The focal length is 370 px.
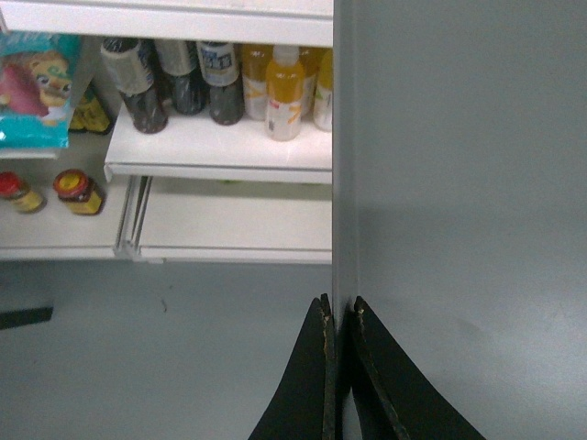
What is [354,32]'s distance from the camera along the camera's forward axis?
134mm

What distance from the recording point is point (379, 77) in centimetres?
13.1

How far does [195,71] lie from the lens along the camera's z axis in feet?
2.021

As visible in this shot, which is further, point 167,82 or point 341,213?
point 167,82

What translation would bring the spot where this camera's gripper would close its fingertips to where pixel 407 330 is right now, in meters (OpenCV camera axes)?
(0.021, 0.007, 0.005)

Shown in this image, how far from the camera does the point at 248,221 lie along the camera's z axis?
0.868 metres

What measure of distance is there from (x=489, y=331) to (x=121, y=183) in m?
0.939

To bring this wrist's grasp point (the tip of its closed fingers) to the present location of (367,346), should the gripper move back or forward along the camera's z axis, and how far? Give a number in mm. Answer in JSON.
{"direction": "back", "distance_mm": 22}

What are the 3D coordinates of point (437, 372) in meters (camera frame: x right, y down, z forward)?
(0.036, 0.039, 0.099)

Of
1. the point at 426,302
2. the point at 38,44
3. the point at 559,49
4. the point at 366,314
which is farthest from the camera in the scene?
the point at 38,44

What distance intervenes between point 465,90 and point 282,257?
0.731 metres

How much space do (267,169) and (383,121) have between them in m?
0.551

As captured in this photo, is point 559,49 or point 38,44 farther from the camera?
point 38,44

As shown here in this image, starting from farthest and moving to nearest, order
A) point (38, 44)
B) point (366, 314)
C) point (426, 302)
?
point (38, 44)
point (426, 302)
point (366, 314)

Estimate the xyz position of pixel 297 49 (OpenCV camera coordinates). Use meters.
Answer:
(-0.008, -0.264, 0.550)

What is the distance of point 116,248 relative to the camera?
830mm

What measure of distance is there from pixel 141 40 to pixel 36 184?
1.808ft

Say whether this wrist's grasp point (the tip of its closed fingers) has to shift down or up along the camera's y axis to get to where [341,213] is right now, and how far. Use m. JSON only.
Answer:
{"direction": "up", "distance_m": 0.026}

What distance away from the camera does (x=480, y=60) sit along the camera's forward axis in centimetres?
13.2

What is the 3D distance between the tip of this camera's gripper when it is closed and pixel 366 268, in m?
0.019

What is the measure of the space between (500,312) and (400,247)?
0.112ft

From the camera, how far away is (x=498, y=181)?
12.1 cm

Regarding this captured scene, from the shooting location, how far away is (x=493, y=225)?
4.59 inches

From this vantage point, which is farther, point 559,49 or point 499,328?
point 559,49

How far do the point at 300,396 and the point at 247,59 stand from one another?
1.979 feet

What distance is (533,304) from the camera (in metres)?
0.110

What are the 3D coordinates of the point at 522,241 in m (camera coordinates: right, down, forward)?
(0.068, 0.005, 0.115)
